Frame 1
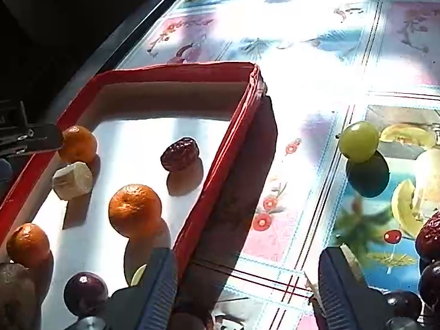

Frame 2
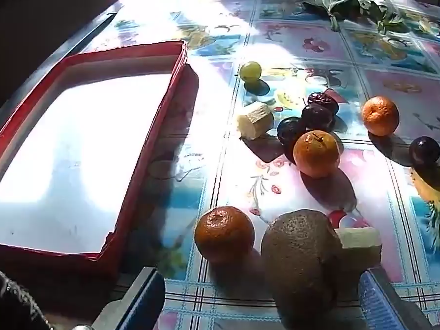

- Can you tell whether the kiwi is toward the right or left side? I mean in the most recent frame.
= right
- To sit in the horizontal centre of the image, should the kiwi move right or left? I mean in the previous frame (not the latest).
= right
